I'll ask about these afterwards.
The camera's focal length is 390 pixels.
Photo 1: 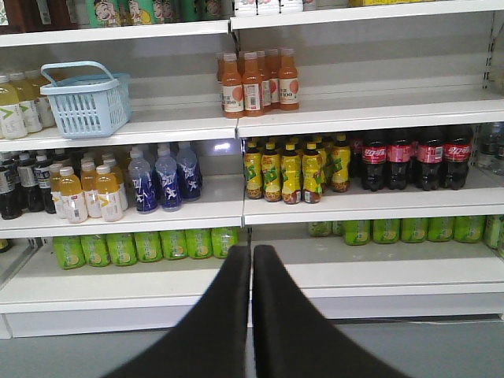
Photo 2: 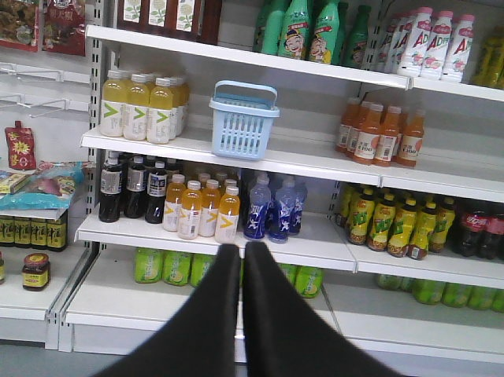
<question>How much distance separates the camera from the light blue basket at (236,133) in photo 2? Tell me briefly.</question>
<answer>It's about 108 centimetres away.</answer>
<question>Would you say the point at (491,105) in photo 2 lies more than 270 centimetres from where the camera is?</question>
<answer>nope</answer>
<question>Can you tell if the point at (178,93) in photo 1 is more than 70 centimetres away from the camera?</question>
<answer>yep</answer>
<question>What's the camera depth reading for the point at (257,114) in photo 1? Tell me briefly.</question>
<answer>It's roughly 115 centimetres from the lens.</answer>
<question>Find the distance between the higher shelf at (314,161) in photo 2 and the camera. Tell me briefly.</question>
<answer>The higher shelf at (314,161) in photo 2 sits about 122 centimetres away.</answer>
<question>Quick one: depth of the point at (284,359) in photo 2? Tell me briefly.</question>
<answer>About 6 centimetres.</answer>
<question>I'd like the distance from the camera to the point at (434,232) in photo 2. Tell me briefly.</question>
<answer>About 140 centimetres.</answer>
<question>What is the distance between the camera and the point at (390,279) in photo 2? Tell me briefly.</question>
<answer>About 159 centimetres.</answer>
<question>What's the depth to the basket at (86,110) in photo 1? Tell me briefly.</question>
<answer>104 centimetres from the camera.</answer>
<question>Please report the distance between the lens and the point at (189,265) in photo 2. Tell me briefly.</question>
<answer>About 140 centimetres.</answer>
